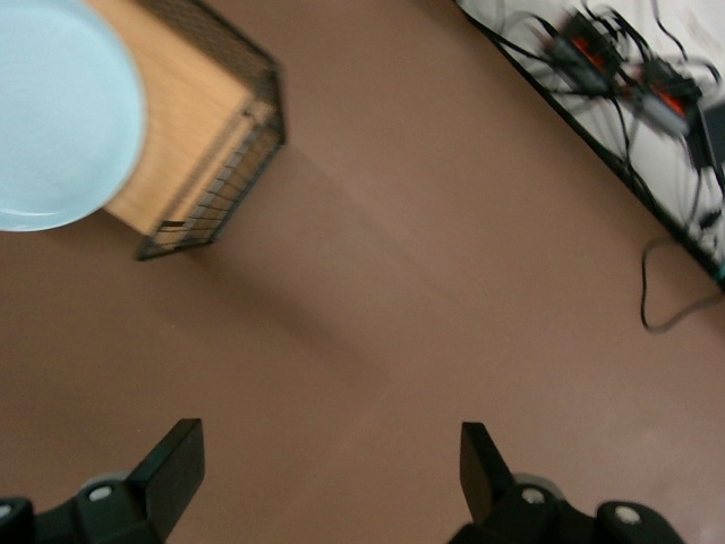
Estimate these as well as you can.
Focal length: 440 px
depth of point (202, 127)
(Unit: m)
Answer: 0.363
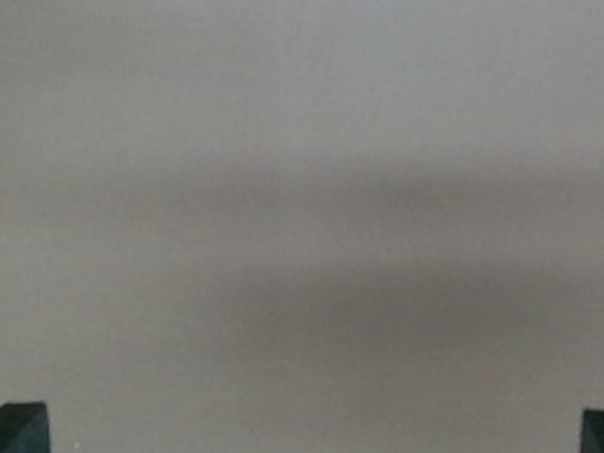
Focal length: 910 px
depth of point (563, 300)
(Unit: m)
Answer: 0.597
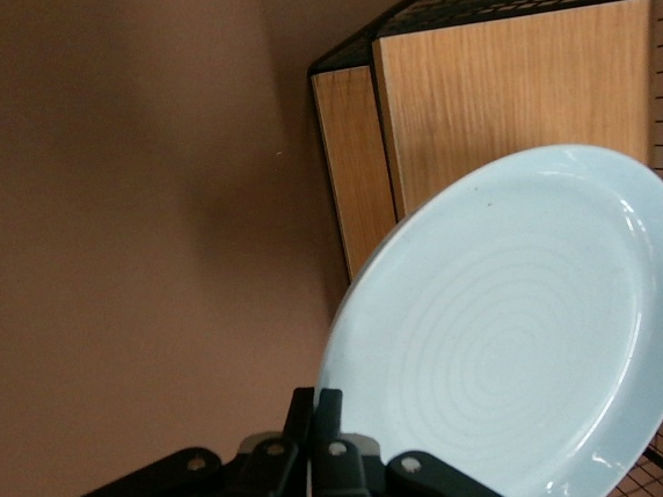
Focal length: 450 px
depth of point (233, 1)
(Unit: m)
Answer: 0.325
